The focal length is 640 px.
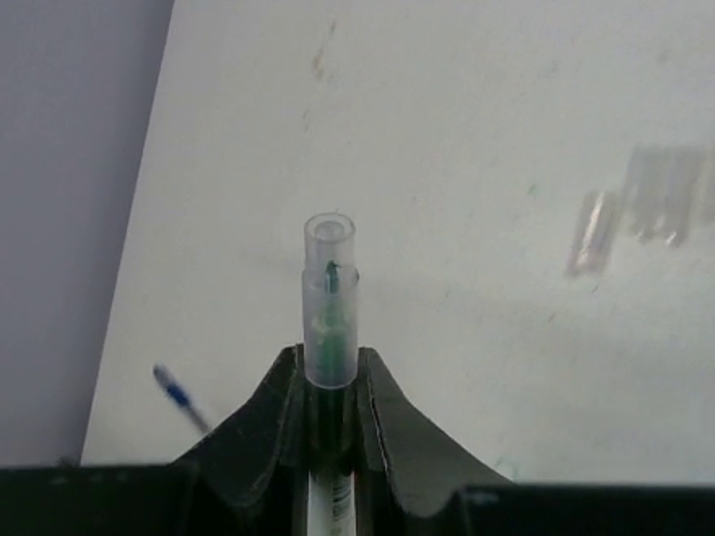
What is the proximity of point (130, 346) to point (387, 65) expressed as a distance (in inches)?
16.26

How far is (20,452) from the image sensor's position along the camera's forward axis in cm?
72.8

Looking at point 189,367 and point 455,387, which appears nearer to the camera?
point 455,387

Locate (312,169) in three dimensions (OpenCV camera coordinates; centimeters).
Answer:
(-3.4, -7.5, 48.5)

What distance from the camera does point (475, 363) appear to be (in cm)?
35.6

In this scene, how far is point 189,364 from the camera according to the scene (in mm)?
577

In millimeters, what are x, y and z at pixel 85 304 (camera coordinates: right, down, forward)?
(-323, 43, 747)

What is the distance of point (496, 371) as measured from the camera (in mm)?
346

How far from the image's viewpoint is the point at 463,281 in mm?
369

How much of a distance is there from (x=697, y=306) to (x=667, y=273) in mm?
20

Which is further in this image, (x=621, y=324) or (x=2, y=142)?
(x=2, y=142)

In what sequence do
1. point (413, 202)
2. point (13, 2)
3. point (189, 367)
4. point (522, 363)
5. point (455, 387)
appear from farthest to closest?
point (13, 2) > point (189, 367) > point (413, 202) > point (455, 387) > point (522, 363)

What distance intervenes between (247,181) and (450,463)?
488 mm

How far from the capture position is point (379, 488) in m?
0.074

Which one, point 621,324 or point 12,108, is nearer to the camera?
point 621,324

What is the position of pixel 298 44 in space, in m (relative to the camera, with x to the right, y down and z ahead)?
(-0.049, -0.184, 0.522)

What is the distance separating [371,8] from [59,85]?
402 mm

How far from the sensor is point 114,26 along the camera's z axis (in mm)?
709

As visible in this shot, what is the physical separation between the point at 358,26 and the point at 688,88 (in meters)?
0.251

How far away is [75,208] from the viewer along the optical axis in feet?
2.359

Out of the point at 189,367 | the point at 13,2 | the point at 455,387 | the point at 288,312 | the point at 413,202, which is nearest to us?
the point at 455,387

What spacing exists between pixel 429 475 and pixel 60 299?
739mm

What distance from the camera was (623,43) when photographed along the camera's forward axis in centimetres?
31.8
